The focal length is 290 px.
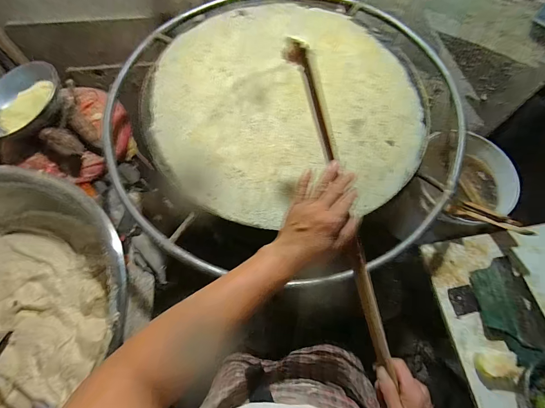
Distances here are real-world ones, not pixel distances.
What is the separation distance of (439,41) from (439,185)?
1.801ft

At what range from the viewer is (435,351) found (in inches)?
42.48

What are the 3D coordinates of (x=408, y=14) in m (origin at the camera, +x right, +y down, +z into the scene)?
(0.410, -0.570, 0.852)

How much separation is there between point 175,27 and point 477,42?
0.851m

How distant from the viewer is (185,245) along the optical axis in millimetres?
852

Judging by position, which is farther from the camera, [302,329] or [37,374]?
[302,329]

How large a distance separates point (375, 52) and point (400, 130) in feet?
0.802

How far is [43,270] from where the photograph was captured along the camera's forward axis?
0.669 m

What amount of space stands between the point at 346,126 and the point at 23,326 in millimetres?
794

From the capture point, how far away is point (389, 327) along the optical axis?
4.147ft

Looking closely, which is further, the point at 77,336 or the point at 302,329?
the point at 302,329

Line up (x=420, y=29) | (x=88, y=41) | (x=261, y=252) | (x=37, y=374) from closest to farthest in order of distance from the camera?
(x=261, y=252) < (x=37, y=374) < (x=420, y=29) < (x=88, y=41)

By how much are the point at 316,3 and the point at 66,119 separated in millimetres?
759

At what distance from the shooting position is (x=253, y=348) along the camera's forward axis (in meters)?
1.253

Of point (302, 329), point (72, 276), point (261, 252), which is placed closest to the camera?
point (261, 252)

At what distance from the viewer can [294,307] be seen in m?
1.226

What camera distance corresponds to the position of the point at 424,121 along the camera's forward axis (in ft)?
2.085

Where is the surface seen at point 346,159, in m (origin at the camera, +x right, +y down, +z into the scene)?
(0.153, -0.092, 0.598)

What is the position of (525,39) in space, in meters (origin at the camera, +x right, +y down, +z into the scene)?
(0.651, -0.425, 0.722)

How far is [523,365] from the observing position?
1.917ft

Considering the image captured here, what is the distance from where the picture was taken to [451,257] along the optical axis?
69.8 centimetres

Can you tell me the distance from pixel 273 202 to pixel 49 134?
23.10 inches

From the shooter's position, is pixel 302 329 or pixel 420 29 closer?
pixel 420 29
